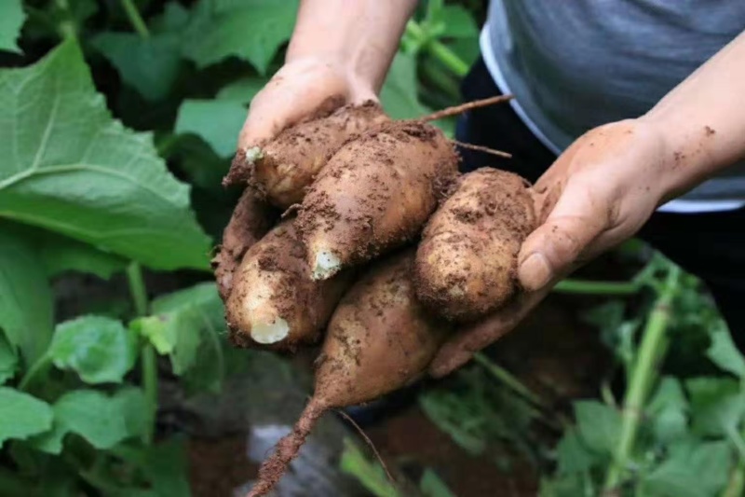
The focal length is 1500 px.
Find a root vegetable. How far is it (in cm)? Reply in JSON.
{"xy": [364, 352], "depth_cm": 90.9}
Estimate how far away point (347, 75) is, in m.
1.01
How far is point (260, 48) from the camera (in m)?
1.30
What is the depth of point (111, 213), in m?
1.14
